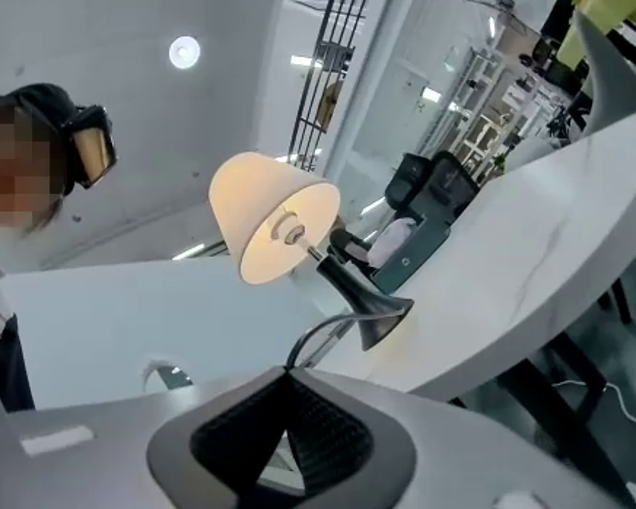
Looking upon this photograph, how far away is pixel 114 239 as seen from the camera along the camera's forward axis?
3.999m

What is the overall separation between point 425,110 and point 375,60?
69.23 inches

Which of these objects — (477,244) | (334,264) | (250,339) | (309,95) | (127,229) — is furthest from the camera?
(127,229)

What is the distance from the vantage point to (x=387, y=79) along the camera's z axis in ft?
8.377

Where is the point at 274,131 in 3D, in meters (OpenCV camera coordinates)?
(-1.009, -3.029, 4.983)

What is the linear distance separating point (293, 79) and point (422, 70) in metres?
2.777

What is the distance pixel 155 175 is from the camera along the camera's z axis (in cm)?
394.7

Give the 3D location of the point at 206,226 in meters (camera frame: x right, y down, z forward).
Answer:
(-3.088, -0.791, 5.652)

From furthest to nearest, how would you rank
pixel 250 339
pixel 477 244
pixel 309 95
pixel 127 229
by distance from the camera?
pixel 127 229, pixel 309 95, pixel 250 339, pixel 477 244

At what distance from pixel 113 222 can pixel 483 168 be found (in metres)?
6.876

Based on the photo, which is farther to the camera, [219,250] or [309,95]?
[219,250]

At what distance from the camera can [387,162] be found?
331.9 cm

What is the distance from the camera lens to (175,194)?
15.063ft

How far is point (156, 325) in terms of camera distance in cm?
175.5

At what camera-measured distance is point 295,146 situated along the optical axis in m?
4.227

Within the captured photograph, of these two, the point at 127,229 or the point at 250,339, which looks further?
the point at 127,229

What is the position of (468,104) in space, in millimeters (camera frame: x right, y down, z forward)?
(1910, -1854, 2205)

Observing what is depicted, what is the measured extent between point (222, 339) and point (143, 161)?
4.163 meters

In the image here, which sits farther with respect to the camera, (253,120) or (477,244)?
(253,120)

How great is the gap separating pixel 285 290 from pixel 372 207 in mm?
3894

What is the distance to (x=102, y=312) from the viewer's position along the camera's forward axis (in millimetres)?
1578

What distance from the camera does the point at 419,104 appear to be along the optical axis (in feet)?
11.513

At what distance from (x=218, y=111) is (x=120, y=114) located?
1933 millimetres
